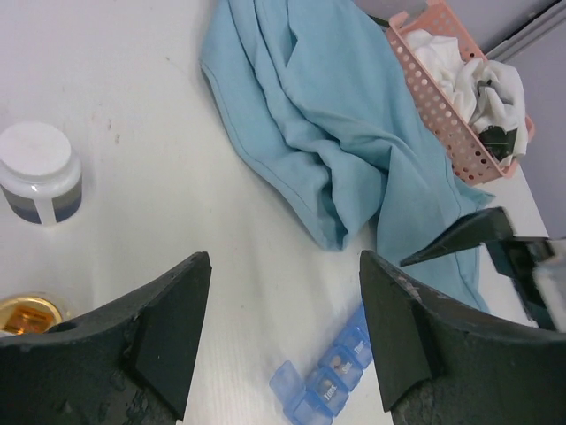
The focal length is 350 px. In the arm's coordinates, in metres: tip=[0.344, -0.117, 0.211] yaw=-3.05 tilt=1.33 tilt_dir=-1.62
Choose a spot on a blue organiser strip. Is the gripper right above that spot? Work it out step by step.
Blue organiser strip: at (315, 402)
Going straight down, the gripper lands at: (182, 312)
Error right in the image ≈ 0.126 m
Error up in the image ≈ -0.077 m
Image right, in the arm's axes = (cos(yaw), sin(yaw)) = (cos(-3.05), sin(-3.05)) = (-0.996, -0.091)
Image up, in the arm's axes = (-sin(yaw), cos(yaw)) = (0.091, -0.996)
Move = error right · image right + error up · image up = 0.126 · (-0.996, -0.091) + (-0.077) · (0.091, -0.996) = (-0.133, 0.065) m
Goal = tip + move = (0.344, -0.117) + (-0.133, 0.065) = (0.211, -0.052) m
Length of the move = √((-0.133)² + 0.065²) = 0.148 m
Lined up (within 0.02 m)? 0.148 ≥ 0.02, so no
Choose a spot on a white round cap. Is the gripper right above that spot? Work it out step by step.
White round cap: at (36, 152)
Going straight down, the gripper lands at: (182, 312)
Error right in the image ≈ -0.119 m
Error up in the image ≈ 0.080 m
Image right, in the arm's axes = (cos(yaw), sin(yaw)) = (cos(-3.05), sin(-3.05)) = (-0.996, -0.091)
Image up, in the arm's axes = (-sin(yaw), cos(yaw)) = (0.091, -0.996)
Move = error right · image right + error up · image up = -0.119 · (-0.996, -0.091) + 0.080 · (0.091, -0.996) = (0.126, -0.069) m
Goal = tip + move = (0.344, -0.117) + (0.126, -0.069) = (0.470, -0.186) m
Length of the move = √(0.126² + (-0.069)²) = 0.144 m
Lined up (within 0.02 m)? 0.144 ≥ 0.02, so no
